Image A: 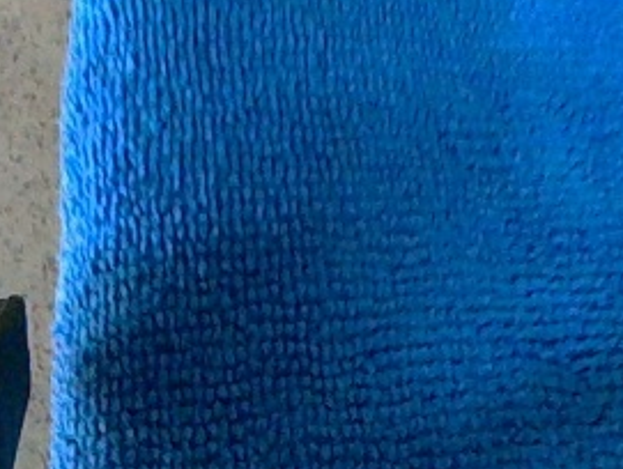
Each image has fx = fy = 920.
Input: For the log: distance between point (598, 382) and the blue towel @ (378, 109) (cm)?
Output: That's roughly 4.3 cm.
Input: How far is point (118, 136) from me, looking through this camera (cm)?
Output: Point (118, 136) sits about 11.3 cm away.
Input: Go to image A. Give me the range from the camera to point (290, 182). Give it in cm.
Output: The camera is 11.2 cm from point (290, 182).
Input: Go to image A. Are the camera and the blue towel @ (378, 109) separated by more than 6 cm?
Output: Yes.
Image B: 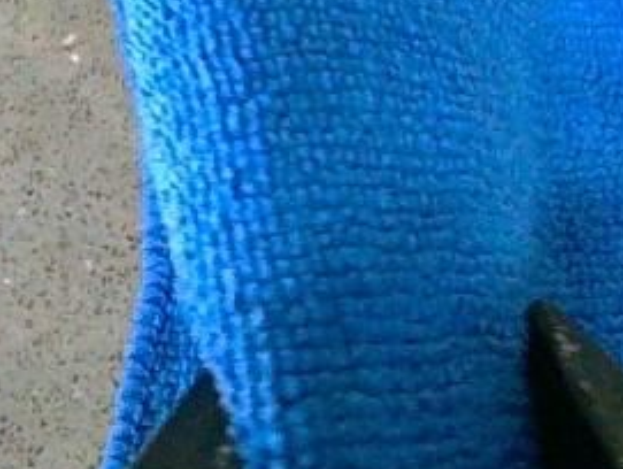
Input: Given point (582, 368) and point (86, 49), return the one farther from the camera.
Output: I think point (86, 49).
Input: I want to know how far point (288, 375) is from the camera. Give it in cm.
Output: I'd estimate 7.6 cm.
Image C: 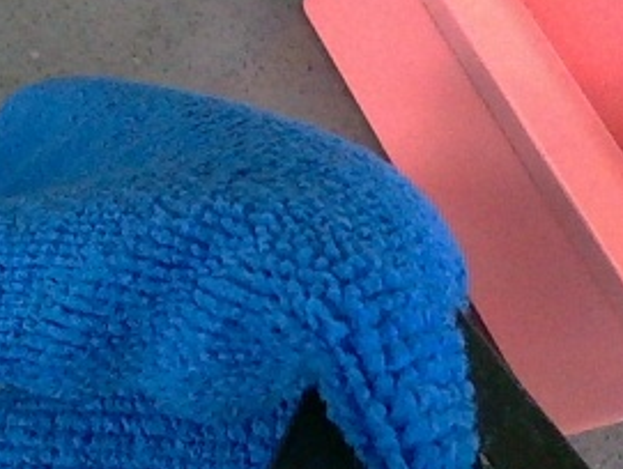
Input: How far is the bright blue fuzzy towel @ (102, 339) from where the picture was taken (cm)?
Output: Depth: 9.1 cm.
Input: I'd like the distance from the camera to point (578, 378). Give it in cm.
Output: Looks like 49.1 cm.
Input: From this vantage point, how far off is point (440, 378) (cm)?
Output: About 7.5 cm.
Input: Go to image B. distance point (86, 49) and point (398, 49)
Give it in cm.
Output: Close to 24.2 cm.
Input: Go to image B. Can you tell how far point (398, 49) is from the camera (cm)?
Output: That's 9.2 cm.
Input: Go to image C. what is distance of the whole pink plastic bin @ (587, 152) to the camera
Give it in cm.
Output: Estimated at 66.8 cm.
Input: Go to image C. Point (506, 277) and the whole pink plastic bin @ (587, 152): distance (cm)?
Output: About 20.5 cm, straight-line.
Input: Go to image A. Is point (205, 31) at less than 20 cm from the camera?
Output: Yes.
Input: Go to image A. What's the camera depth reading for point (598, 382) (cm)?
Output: Somewhere near 11.3 cm.
